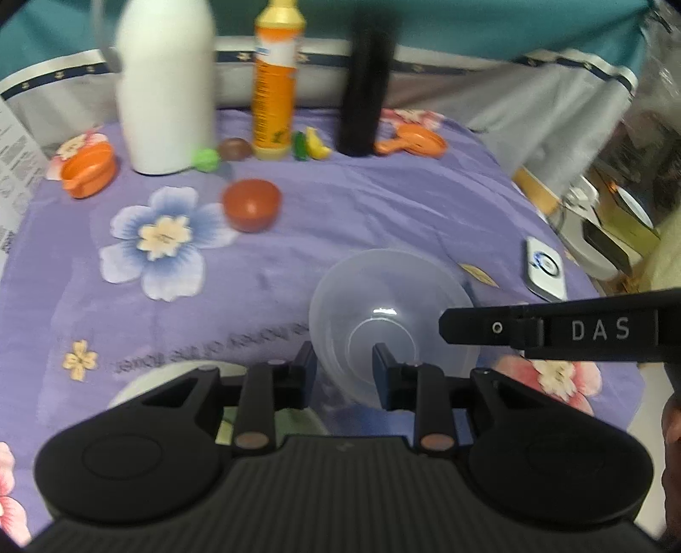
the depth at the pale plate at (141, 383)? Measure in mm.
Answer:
193 mm
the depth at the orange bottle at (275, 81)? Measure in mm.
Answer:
323 mm
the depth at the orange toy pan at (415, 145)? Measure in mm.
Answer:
513 mm
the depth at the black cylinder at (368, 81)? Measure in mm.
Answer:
367 mm
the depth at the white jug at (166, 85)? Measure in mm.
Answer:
285 mm
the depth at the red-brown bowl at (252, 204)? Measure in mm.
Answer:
326 mm
